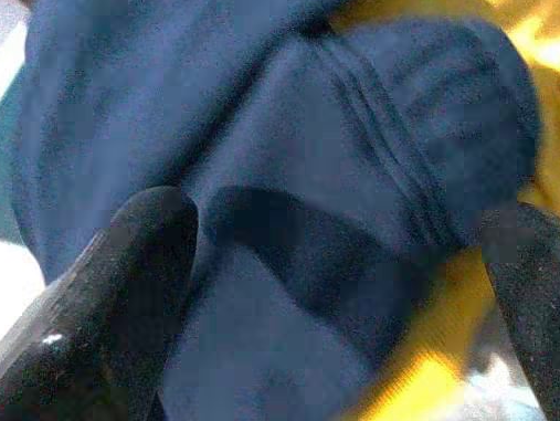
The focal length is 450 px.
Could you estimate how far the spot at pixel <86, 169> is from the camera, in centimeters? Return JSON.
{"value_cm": 13.5}

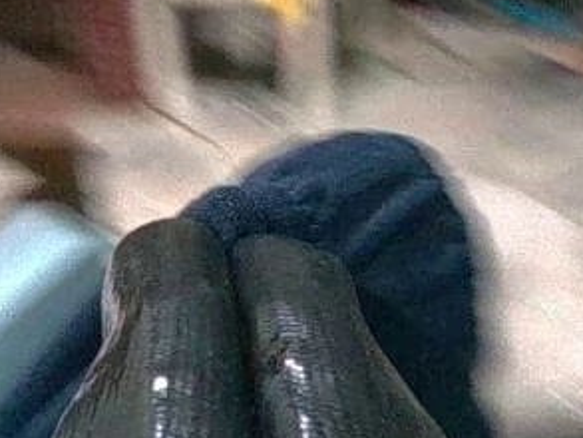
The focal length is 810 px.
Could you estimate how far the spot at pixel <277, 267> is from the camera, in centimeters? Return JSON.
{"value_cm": 8.7}

